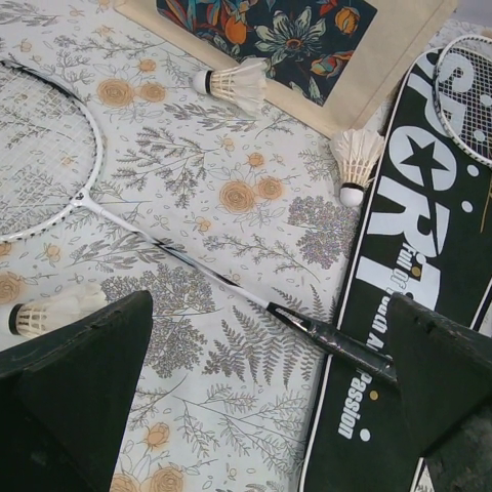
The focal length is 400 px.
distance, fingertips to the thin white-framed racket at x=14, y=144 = 37.8 cm
